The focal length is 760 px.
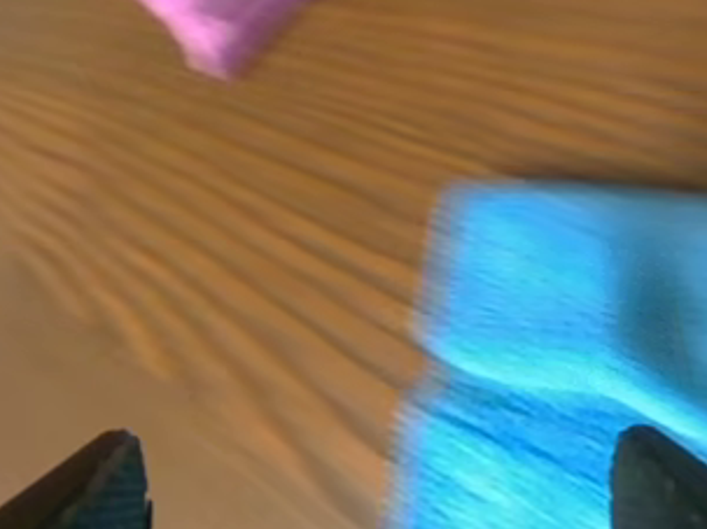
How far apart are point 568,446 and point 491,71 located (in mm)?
97

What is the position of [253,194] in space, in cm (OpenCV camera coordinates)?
(-3.3, -2.4, 25.2)

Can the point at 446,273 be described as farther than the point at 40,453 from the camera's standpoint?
No

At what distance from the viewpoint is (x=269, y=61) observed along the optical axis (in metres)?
0.26

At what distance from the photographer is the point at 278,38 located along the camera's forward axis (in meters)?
0.26

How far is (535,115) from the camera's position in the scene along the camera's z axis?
0.19 m

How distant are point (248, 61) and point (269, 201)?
0.06 metres

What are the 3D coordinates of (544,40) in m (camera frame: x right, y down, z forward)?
(0.050, -0.058, 0.191)

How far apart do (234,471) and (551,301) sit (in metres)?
0.11

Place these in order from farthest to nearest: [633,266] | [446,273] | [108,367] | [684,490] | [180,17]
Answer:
1. [108,367]
2. [180,17]
3. [446,273]
4. [633,266]
5. [684,490]

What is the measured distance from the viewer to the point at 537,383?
0.18 m

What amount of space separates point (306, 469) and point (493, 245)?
0.08 m

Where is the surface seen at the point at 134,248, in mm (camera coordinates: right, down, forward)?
(-83, -7, 290)

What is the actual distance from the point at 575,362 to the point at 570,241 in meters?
0.03

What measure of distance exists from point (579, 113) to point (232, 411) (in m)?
0.14

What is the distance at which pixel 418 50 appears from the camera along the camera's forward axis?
21.7cm

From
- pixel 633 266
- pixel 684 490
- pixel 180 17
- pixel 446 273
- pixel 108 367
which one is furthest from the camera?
pixel 108 367

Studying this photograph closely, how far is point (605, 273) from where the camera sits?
0.553ft

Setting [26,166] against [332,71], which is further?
[26,166]

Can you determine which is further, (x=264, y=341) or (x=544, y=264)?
(x=264, y=341)

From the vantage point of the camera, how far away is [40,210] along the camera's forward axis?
342 mm

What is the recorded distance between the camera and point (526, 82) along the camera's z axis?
192 mm

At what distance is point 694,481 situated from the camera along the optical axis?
0.259 ft
